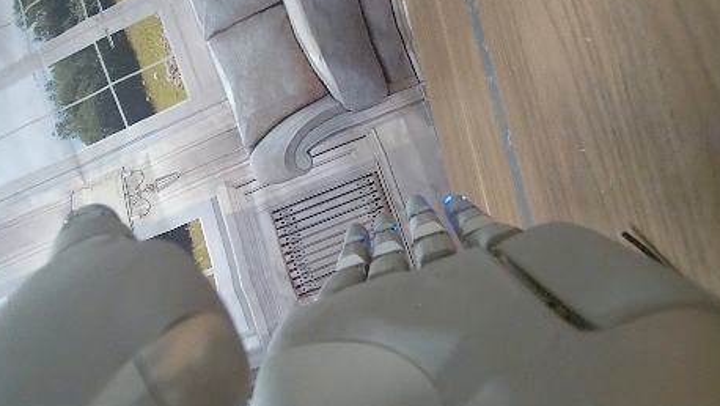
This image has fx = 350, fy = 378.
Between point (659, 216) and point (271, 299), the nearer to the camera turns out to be point (659, 216).
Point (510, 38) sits 24.7 cm from the camera.
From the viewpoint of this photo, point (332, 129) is 56.6 cm away.
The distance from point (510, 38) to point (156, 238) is 57.5 cm.
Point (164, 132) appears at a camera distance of 57.7 cm.
